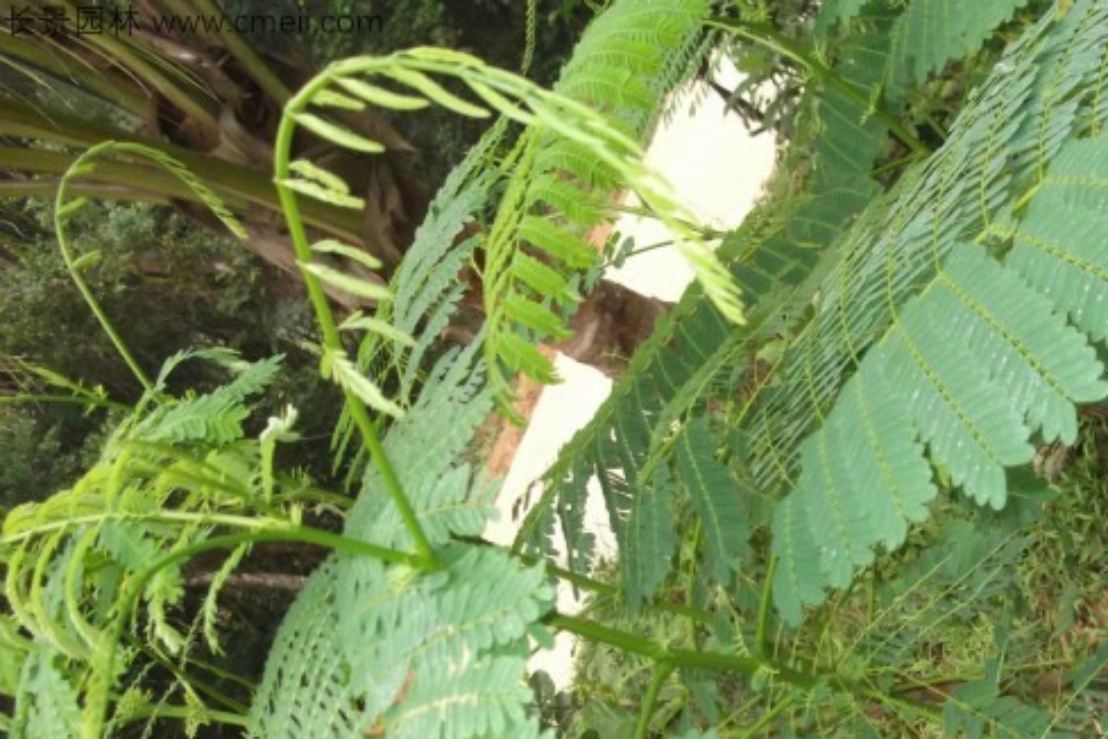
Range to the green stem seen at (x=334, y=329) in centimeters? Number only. 42.6
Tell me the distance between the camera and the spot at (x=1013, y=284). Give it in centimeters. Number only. 45.0
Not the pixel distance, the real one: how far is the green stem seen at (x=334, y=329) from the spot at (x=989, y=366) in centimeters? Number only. 14.9
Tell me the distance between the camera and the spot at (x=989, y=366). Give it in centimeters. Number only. 45.0
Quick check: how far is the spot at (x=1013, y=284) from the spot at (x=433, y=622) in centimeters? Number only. 15.5
